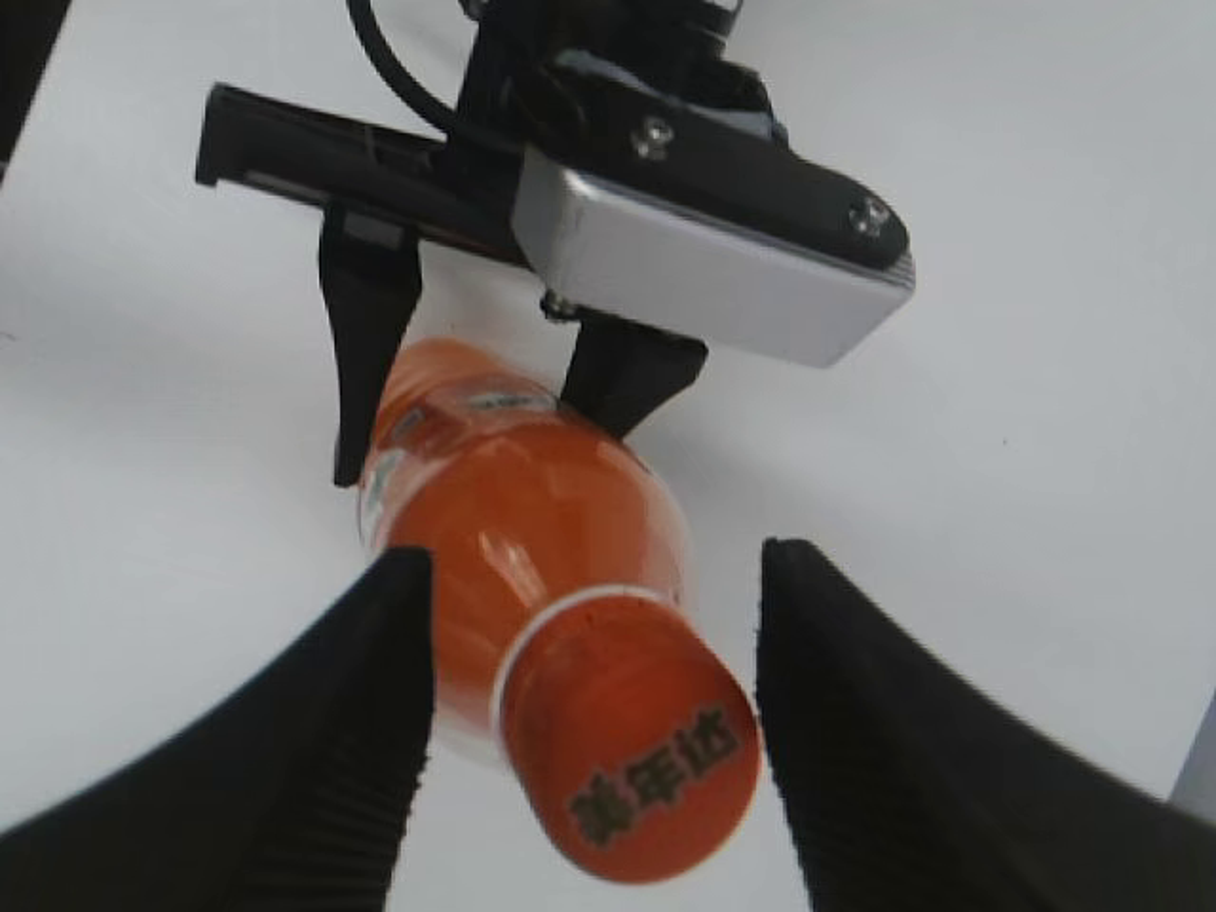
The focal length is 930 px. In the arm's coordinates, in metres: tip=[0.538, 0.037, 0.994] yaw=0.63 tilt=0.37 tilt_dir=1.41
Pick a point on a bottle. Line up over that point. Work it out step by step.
Bottle: pixel (531, 496)
Going straight down, the gripper lands at: (603, 616)
Offset right in the image ≈ -0.003 m
Offset up in the image ≈ 0.010 m
Image right, in the arm's axes = (cos(yaw), sin(yaw)) = (cos(0.63), sin(0.63)) = (0.808, 0.589)
Image up, in the arm's axes = (-sin(yaw), cos(yaw)) = (-0.589, 0.808)
Move = offset right * image right + offset up * image up = -0.003 * (0.808, 0.589) + 0.010 * (-0.589, 0.808) = (-0.008, 0.006) m
New position = tip + move = (0.538, 0.037) + (-0.008, 0.006) = (0.530, 0.043) m
Length of the move = sqrt((-0.008)^2 + 0.006^2) = 0.010 m
Lined up before the move (within 0.02 m)? 0.010 < 0.02, so yes
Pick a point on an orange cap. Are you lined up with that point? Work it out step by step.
Orange cap: pixel (635, 732)
Going straight down, the gripper lands at: (603, 616)
Offset right in the image ≈ -0.001 m
Offset up in the image ≈ -0.008 m
Image right, in the arm's axes = (cos(yaw), sin(yaw)) = (cos(0.63), sin(0.63)) = (0.808, 0.589)
Image up, in the arm's axes = (-sin(yaw), cos(yaw)) = (-0.589, 0.808)
Move = offset right * image right + offset up * image up = -0.001 * (0.808, 0.589) + (-0.008) * (-0.589, 0.808) = (0.004, -0.007) m
New position = tip + move = (0.538, 0.037) + (0.004, -0.007) = (0.542, 0.030) m
Length of the move = sqrt(0.004^2 + (-0.007)^2) = 0.008 m
Lined up (within 0.02 m)? 0.008 < 0.02, so yes
